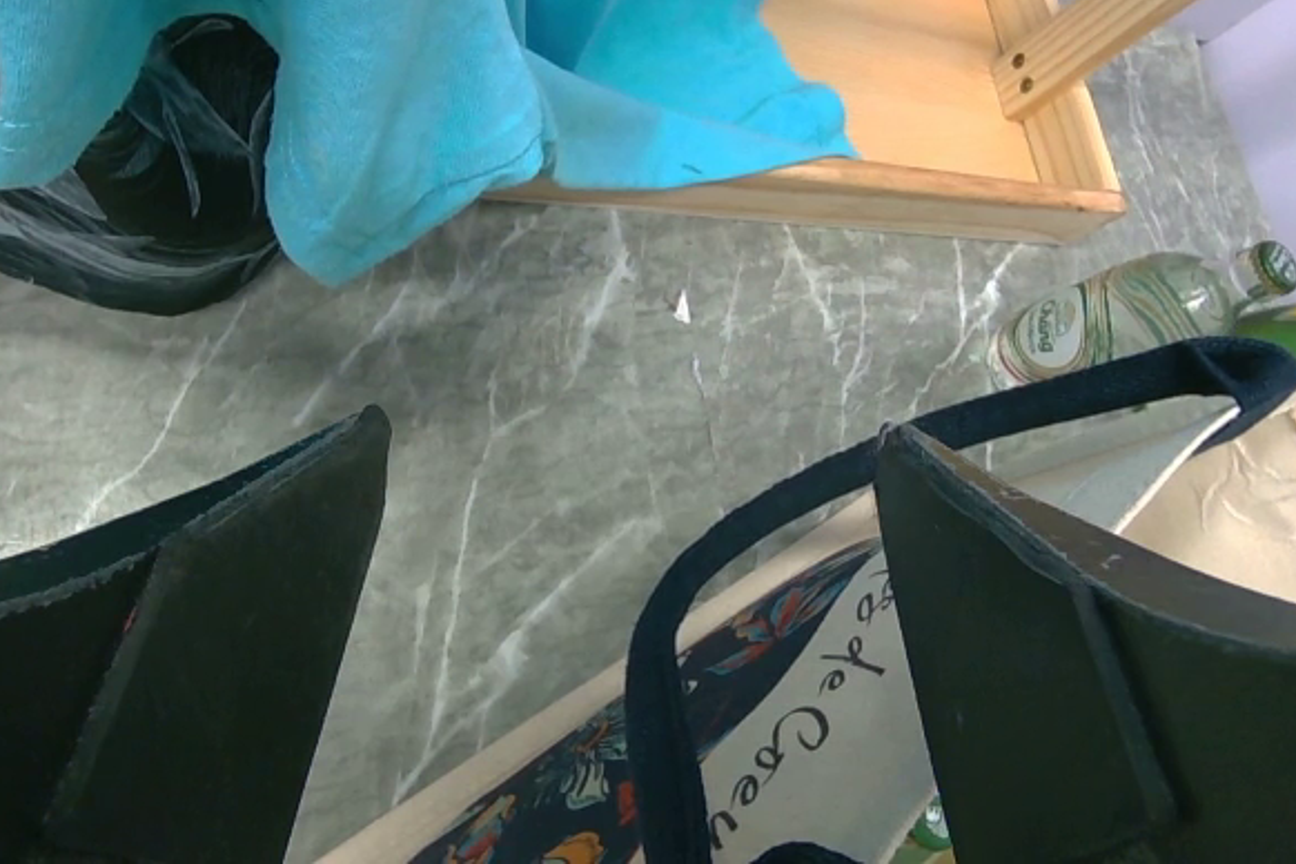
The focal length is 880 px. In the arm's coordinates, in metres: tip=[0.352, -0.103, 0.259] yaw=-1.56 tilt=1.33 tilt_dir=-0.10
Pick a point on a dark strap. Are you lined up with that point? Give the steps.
Dark strap: pixel (1252, 372)
Going straight down, the gripper lands at: (385, 601)
Offset right in the picture: about 0.169 m
Offset up in the picture: about 0.040 m
Picture right, in the arm's axes = (cos(yaw), sin(yaw)) = (cos(-1.56), sin(-1.56)) = (0.011, -1.000)
Picture up, in the arm's axes = (-sin(yaw), cos(yaw)) = (1.000, 0.011)
Move = offset right * picture right + offset up * picture up = 0.169 * (0.011, -1.000) + 0.040 * (1.000, 0.011) = (0.042, -0.169) m
Target = tip + move = (0.352, -0.103) + (0.042, -0.169) = (0.394, -0.272) m
Length of the move = sqrt(0.042^2 + (-0.169)^2) = 0.174 m
Lined up (within 0.02 m)? 0.174 >= 0.02, so no
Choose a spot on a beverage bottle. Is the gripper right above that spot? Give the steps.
Beverage bottle: pixel (1163, 297)
Going straight down, the gripper lands at: (385, 601)
Offset right in the picture: about 0.347 m
Offset up in the picture: about 0.162 m
Picture right, in the arm's axes = (cos(yaw), sin(yaw)) = (cos(-1.56), sin(-1.56)) = (0.011, -1.000)
Picture up, in the arm's axes = (-sin(yaw), cos(yaw)) = (1.000, 0.011)
Move = offset right * picture right + offset up * picture up = 0.347 * (0.011, -1.000) + 0.162 * (1.000, 0.011) = (0.166, -0.345) m
Target = tip + move = (0.352, -0.103) + (0.166, -0.345) = (0.518, -0.448) m
Length of the move = sqrt(0.166^2 + (-0.345)^2) = 0.383 m
Lined up (within 0.02 m)? 0.383 >= 0.02, so no
